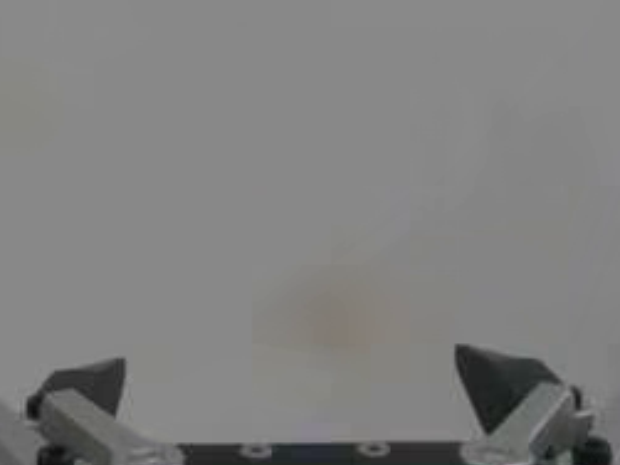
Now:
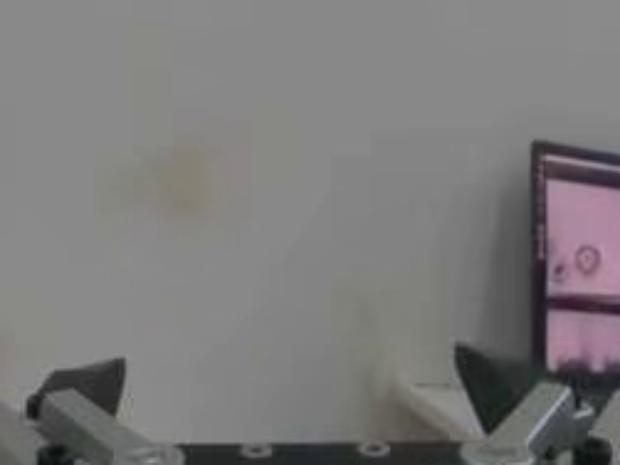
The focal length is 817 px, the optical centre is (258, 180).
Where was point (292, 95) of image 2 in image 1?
[460, 217]
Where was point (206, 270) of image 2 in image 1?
[364, 415]
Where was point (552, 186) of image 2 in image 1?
out of view
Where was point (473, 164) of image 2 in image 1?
out of view
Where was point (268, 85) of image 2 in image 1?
[432, 207]
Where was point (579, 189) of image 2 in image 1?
out of view
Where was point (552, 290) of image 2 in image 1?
out of view
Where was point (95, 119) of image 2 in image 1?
[244, 246]
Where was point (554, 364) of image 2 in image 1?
out of view
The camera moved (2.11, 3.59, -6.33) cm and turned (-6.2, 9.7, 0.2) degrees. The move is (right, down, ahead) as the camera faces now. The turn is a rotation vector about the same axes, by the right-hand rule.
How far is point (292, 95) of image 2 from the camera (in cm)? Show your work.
In image 1: (460, 217)
Lens distortion: small
Corrected for the turn = (460, 217) rotated by (6.2, -9.7, -0.2) degrees = (318, 128)
Parallax in y = 128 - 95 = 33 px
Pixels from centre = 128 - 180 = -52 px
Depth = (focal length * move down - pixels from centre * move ahead) / parallax = (817 * 3.59 - (-52) * (-6.33)) / 33 = (2933.03 - 329.16) / 33 = 2603.87 / 33 = 78.9 cm
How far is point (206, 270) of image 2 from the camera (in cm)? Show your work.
In image 1: (364, 415)
Lens distortion: small
Corrected for the turn = (364, 415) rotated by (6.2, -9.7, -0.2) degrees = (225, 320)
Parallax in y = 320 - 270 = 50 px
Pixels from centre = 320 - 180 = 140 px
Depth = (focal length * move down - pixels from centre * move ahead) / parallax = (817 * 3.59 - 140 * (-6.33)) / 50 = (2933.03 - (-886.2)) / 50 = 3819.23 / 50 = 76.4 cm
